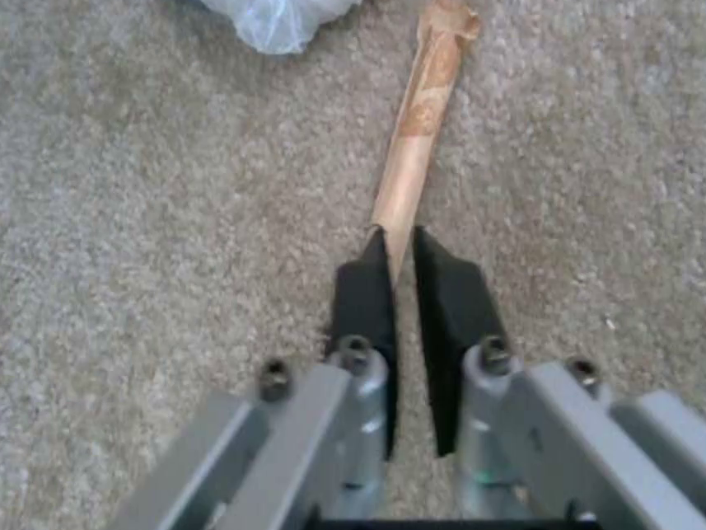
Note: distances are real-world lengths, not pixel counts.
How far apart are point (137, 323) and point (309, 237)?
3.04 inches

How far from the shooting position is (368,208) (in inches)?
6.18

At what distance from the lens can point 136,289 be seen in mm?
171

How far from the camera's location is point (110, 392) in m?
0.166

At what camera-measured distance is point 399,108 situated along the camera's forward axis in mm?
161

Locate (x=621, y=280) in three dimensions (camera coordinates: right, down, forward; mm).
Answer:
(94, 4, 135)

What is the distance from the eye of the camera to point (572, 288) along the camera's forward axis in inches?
5.45

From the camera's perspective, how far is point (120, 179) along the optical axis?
7.08 inches

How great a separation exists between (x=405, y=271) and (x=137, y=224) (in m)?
0.116

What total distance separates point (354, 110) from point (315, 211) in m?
0.036

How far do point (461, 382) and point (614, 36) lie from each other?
12.9cm

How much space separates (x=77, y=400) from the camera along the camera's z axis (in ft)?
0.551

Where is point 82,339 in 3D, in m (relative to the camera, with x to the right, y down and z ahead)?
(-0.114, 0.023, 0.172)

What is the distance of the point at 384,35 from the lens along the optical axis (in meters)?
0.166

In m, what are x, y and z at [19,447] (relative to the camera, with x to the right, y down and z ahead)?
(-0.137, 0.056, 0.169)

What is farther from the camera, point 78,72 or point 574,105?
point 78,72

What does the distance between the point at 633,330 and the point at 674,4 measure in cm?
9.6

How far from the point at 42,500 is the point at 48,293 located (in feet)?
0.209

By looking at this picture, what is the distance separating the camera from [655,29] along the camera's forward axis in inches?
5.73

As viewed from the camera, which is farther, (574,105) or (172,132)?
(172,132)

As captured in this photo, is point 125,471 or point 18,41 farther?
point 18,41
